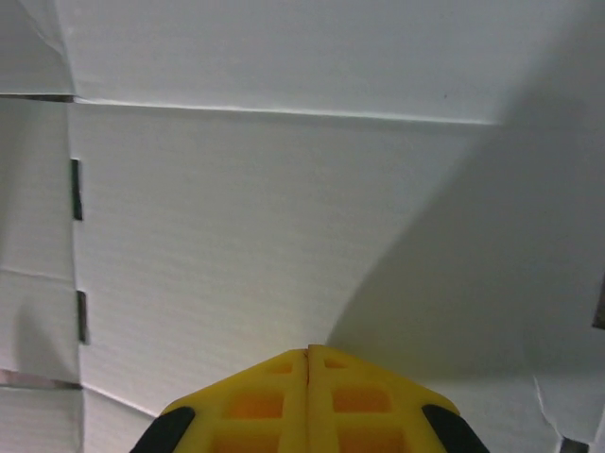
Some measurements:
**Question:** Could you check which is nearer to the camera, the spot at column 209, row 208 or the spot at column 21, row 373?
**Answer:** The spot at column 209, row 208.

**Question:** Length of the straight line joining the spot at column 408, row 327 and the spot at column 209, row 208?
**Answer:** Approx. 5.9 centimetres.

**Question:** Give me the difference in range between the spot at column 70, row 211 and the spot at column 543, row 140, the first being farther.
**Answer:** Approx. 4.7 centimetres.

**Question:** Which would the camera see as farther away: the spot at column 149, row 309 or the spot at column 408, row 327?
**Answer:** The spot at column 149, row 309.

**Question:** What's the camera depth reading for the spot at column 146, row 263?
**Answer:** Approx. 11.0 centimetres.

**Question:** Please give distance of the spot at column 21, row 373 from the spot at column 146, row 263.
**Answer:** Approx. 8.3 centimetres.

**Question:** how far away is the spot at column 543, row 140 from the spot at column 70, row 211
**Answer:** Approx. 13.1 centimetres.

